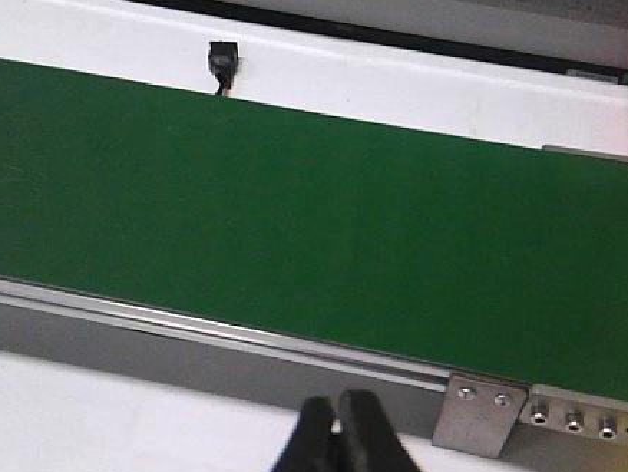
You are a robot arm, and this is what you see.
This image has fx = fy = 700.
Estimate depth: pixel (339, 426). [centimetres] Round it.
10 cm
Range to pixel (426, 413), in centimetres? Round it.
33 cm
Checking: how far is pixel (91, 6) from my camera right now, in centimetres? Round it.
60 cm
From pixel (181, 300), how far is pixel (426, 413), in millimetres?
127 mm
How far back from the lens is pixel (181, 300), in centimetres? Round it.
32 cm
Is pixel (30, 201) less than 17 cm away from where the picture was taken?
nope
